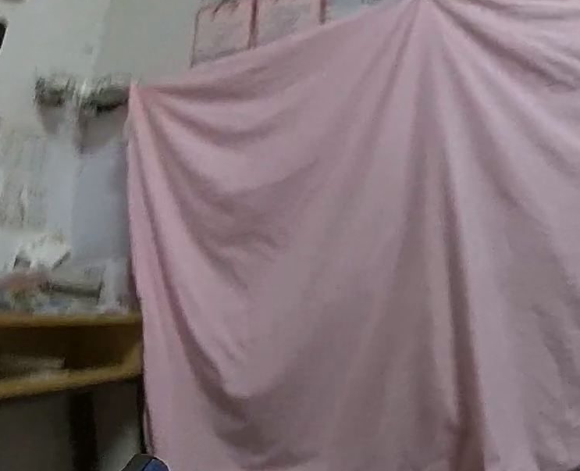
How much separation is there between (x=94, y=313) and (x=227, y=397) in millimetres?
357

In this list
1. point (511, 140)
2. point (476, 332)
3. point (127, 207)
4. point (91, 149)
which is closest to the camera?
point (476, 332)

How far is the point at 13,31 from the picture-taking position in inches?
46.07

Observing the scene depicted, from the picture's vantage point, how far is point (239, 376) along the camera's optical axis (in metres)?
1.053

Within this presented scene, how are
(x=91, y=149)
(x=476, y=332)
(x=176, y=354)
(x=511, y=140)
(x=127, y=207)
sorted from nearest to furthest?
1. (x=476, y=332)
2. (x=511, y=140)
3. (x=176, y=354)
4. (x=127, y=207)
5. (x=91, y=149)

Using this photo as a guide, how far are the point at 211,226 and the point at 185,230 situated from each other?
0.256 feet

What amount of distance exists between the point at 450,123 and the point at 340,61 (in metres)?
0.318

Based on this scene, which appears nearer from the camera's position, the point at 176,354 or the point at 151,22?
the point at 176,354

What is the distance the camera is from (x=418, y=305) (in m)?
0.944

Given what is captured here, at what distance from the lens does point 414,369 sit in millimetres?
923

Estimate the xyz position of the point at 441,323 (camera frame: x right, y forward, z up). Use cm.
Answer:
(30.0, 90.8, -17.2)

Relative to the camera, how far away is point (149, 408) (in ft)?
3.524

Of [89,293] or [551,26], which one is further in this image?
[89,293]

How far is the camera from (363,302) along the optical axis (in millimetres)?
1000

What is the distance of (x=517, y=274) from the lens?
87.6 centimetres

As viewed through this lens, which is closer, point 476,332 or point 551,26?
point 476,332

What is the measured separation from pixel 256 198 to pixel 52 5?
1.003 m

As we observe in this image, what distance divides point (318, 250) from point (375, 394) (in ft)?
1.105

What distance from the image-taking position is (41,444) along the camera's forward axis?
114.9 cm

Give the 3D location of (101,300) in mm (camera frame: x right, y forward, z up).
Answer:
(-490, 1163, -148)

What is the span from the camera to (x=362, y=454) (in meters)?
0.944

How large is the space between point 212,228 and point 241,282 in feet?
0.502

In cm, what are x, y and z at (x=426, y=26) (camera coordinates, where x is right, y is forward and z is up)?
(30.8, 106.1, 51.9)
